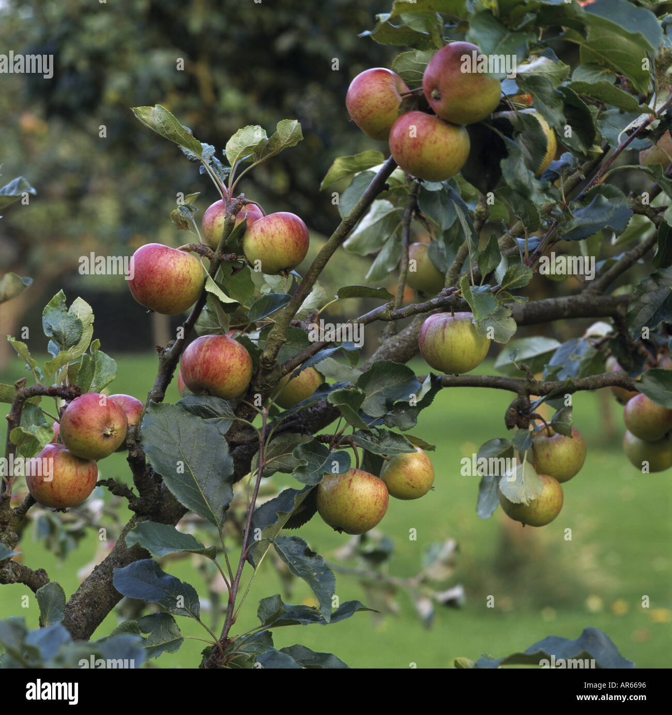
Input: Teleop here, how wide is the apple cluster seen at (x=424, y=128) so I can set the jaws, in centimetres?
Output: 12.6
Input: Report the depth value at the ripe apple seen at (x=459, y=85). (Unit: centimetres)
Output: 95.6
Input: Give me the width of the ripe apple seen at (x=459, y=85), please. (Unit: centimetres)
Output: 7.0
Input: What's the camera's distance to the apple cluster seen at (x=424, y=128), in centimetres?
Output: 98.6
